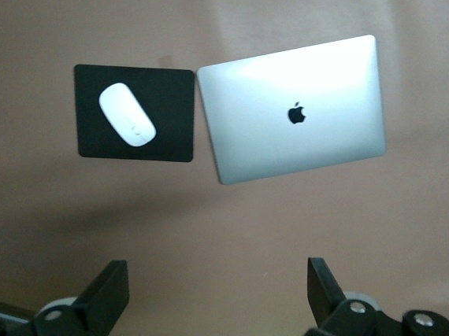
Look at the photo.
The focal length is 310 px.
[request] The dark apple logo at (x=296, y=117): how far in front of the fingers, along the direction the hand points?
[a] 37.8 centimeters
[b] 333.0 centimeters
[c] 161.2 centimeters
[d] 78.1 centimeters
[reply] a
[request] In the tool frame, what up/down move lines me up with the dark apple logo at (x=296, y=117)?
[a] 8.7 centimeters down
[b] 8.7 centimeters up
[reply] b
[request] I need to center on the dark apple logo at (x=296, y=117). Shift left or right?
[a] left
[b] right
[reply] b
